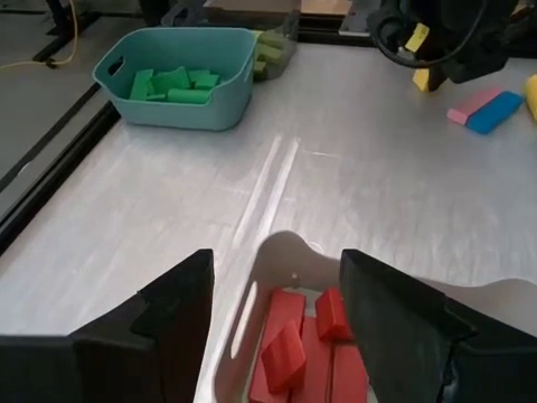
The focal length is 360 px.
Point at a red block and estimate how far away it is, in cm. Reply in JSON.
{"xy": [335, 329], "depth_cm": 27.3}
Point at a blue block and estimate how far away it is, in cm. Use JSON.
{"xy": [493, 113], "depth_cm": 44.1}
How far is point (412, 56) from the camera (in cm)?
44.5
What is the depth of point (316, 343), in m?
0.291
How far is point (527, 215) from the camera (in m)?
0.366
